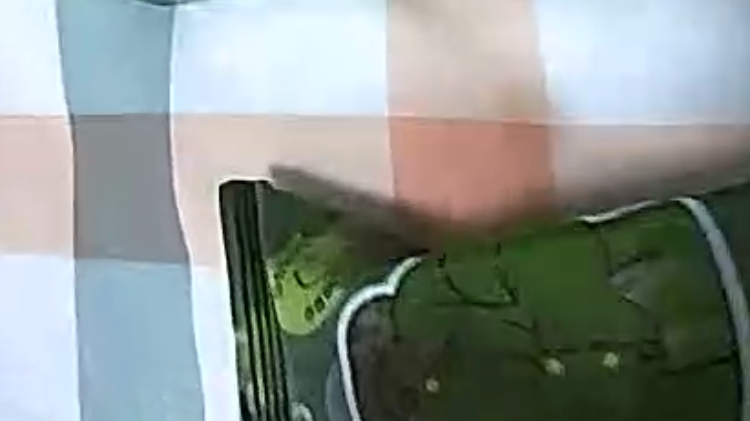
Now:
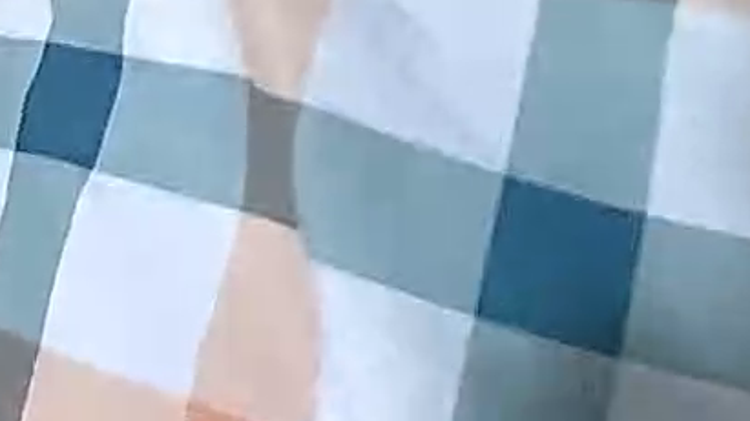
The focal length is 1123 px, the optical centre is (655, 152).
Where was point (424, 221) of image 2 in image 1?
out of view
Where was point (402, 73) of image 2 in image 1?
out of view
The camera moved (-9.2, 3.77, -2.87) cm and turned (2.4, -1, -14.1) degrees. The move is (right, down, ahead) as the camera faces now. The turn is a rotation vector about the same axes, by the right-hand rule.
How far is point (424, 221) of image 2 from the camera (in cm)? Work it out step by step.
In image 1: out of view, so can't triangulate
Depth by eye ~ 22.0 cm
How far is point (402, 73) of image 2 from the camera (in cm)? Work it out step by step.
In image 1: out of view, so can't triangulate
Depth by eye ~ 22.6 cm
